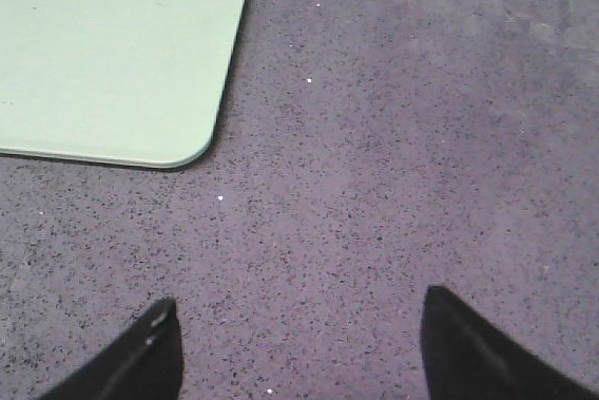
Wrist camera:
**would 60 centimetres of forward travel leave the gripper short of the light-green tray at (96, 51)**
No

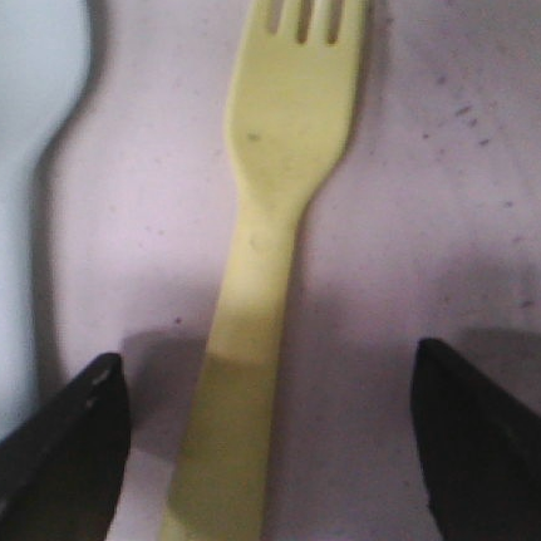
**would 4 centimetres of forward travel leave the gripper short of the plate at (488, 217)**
No

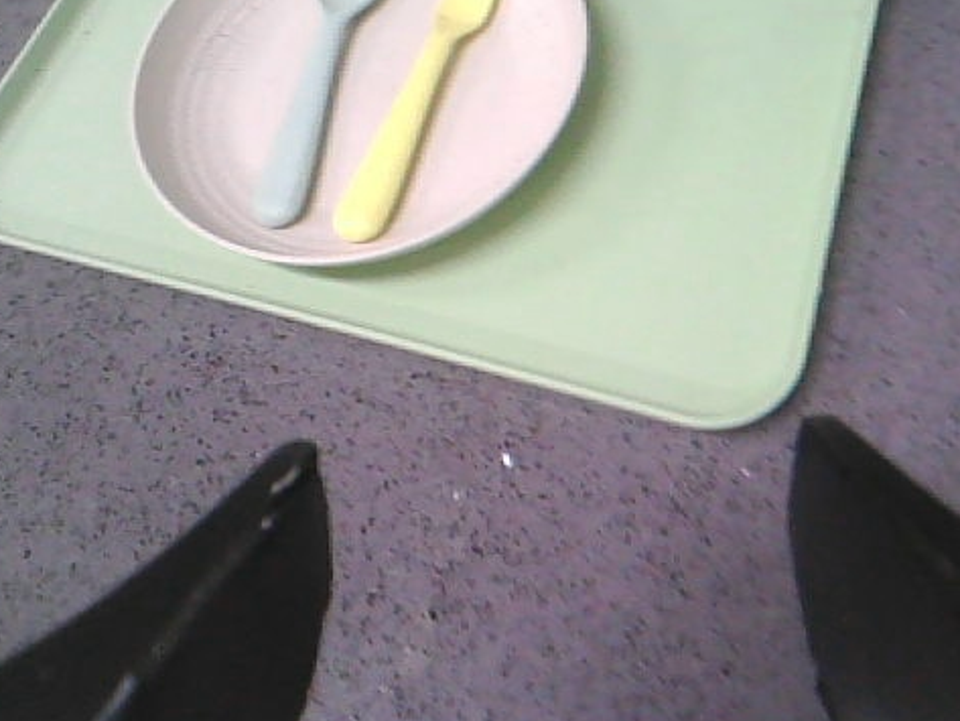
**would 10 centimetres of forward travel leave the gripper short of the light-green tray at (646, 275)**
Yes

